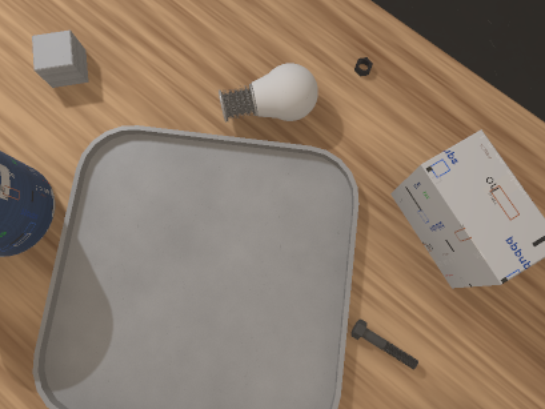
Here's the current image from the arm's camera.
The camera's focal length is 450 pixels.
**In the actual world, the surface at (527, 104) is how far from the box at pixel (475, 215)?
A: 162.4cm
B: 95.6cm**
B

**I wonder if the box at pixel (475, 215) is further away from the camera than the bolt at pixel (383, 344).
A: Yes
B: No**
B

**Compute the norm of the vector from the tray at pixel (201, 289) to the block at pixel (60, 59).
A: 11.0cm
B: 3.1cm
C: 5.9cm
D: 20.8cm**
D

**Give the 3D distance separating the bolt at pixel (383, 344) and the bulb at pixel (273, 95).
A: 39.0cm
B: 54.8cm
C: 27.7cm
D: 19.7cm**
D

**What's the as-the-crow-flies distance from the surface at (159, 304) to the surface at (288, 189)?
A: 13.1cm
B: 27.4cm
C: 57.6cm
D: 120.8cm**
A

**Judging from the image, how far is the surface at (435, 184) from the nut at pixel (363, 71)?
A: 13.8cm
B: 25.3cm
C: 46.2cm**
A

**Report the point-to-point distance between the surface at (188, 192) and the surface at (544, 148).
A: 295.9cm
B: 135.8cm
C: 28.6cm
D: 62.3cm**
C

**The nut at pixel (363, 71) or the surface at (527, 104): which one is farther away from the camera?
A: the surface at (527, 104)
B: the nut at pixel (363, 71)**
A

